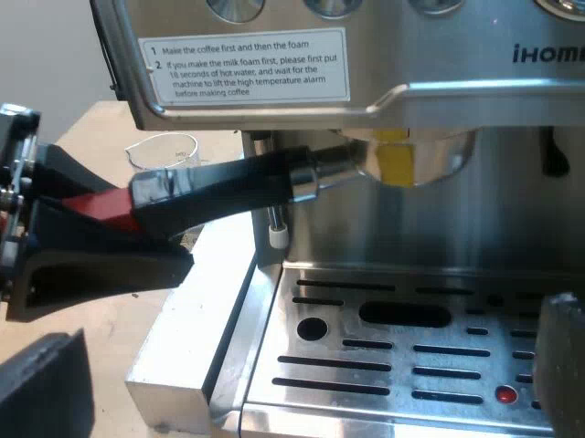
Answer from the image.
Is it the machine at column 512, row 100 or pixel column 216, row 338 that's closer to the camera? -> the machine at column 512, row 100
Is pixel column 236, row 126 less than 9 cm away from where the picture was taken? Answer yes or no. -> no
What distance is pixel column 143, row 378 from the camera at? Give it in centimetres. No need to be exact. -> 34 cm
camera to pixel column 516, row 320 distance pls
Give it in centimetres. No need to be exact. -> 34 cm
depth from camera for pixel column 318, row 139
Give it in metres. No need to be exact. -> 0.33 m
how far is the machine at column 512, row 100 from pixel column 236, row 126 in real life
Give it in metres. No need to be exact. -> 0.10 m
